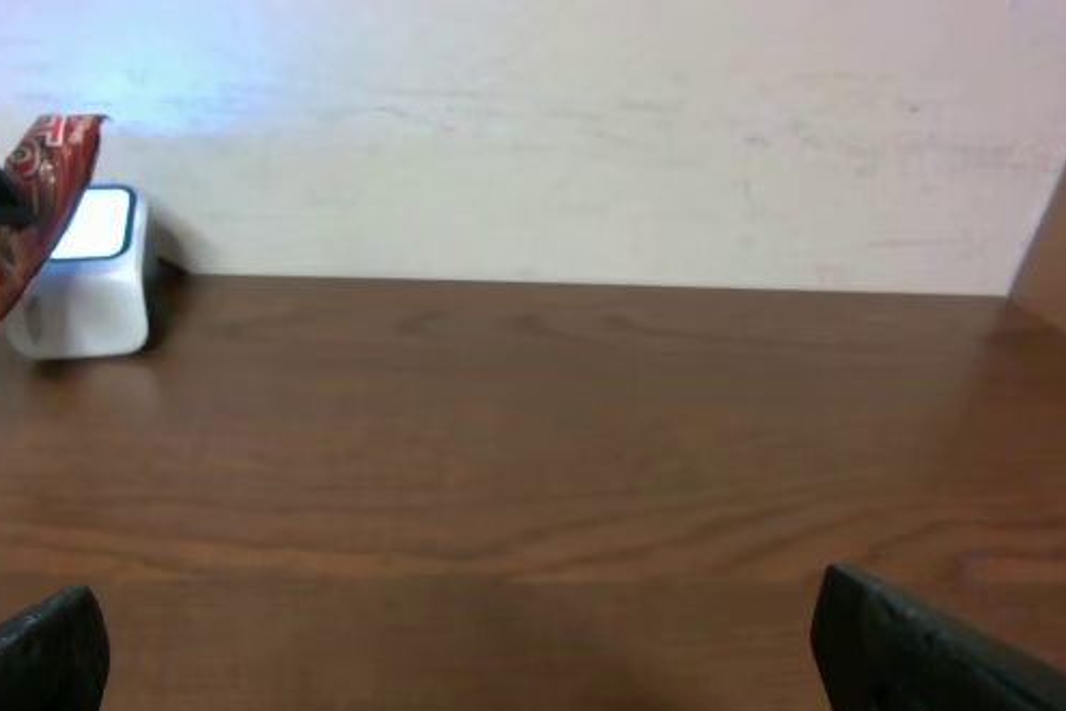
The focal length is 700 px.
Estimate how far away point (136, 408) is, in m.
0.43
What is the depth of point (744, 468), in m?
0.40
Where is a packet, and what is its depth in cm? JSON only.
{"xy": [41, 212], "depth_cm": 40.7}
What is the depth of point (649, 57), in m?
0.53
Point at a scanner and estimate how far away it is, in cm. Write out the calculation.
Pixel: (89, 302)
Edge pixels: (57, 359), (148, 215)
Apparent span = sqrt((148 - 57)^2 + (359 - 215)^2) = 170 px
True span ≈ 11.7 cm
Depth = focal length * true span / apparent span = 700 * 11.7 / 170 = 48.2 cm
